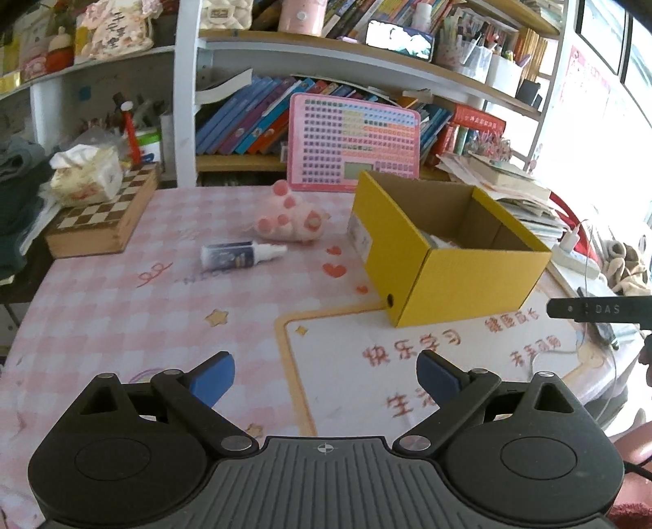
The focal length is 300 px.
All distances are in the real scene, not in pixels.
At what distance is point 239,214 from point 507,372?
0.486 metres

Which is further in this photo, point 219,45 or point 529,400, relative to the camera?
point 219,45

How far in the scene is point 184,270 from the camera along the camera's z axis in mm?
381

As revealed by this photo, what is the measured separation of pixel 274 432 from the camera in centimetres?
24.2

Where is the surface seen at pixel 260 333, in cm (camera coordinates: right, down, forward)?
(-7.3, 5.7, 32.4)

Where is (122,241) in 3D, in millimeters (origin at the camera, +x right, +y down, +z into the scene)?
(-308, -60, 380)

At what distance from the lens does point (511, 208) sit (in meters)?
0.612

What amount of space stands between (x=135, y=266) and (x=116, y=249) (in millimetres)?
54

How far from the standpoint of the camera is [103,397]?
0.071 m

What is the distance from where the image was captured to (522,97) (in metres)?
0.612

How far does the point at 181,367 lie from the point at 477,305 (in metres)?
0.369

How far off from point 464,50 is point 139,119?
764mm

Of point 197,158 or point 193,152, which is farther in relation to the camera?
point 197,158

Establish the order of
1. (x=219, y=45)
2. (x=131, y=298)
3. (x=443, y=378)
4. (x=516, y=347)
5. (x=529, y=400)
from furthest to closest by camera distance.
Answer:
(x=219, y=45) > (x=516, y=347) > (x=131, y=298) > (x=443, y=378) > (x=529, y=400)

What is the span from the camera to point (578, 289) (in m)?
0.488

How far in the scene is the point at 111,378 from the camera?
78 mm

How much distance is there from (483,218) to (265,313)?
0.409 metres

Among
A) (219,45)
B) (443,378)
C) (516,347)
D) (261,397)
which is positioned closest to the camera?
(443,378)

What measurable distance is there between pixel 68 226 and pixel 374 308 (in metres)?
0.478

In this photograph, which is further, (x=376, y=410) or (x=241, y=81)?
(x=241, y=81)

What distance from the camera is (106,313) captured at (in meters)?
0.300

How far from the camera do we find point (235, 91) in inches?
20.01

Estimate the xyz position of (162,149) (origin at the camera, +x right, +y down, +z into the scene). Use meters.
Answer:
(-0.373, -0.298, 0.571)
